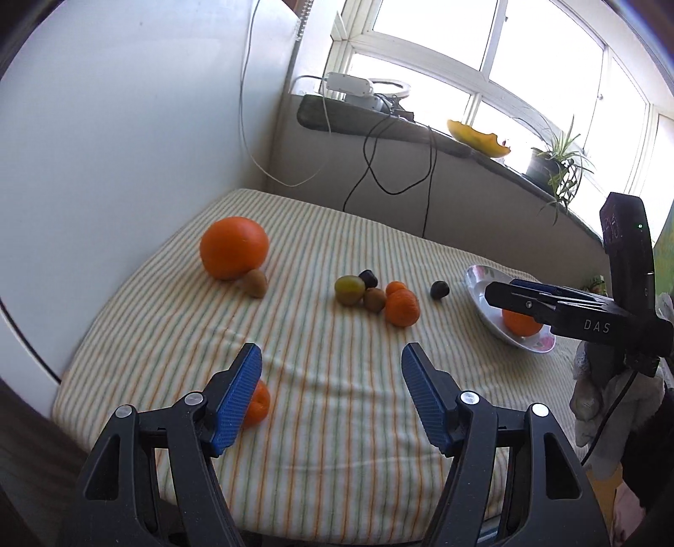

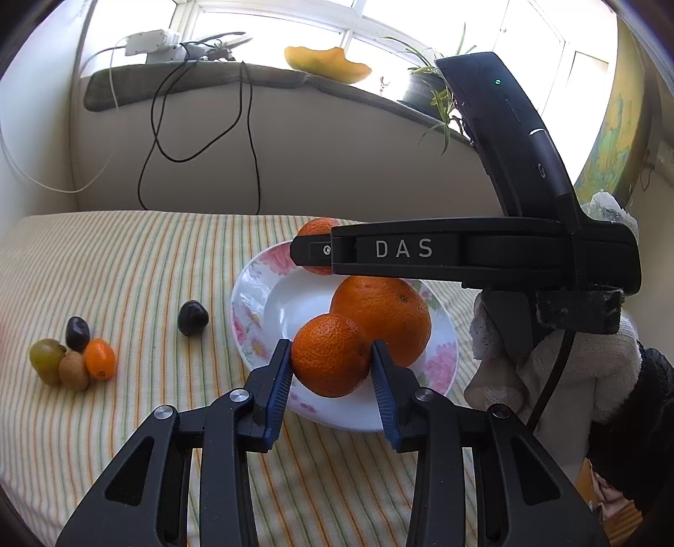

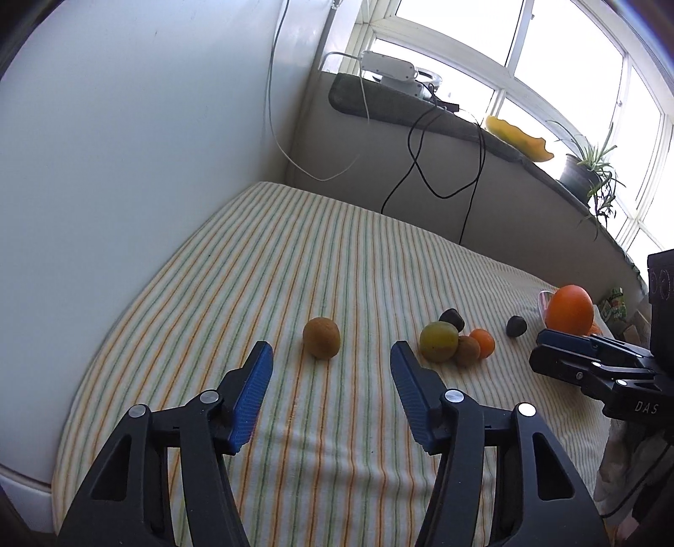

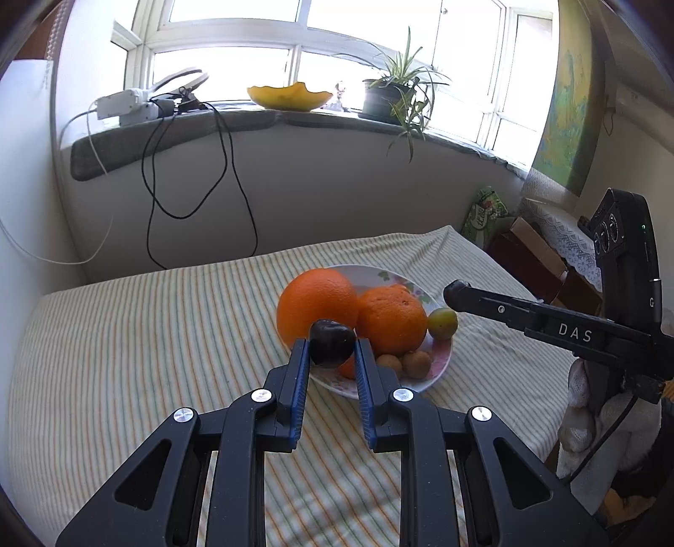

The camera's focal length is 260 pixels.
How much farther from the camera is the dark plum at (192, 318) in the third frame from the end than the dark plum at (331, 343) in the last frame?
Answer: 4.4 cm
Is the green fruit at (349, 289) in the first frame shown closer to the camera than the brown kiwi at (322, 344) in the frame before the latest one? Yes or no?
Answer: No
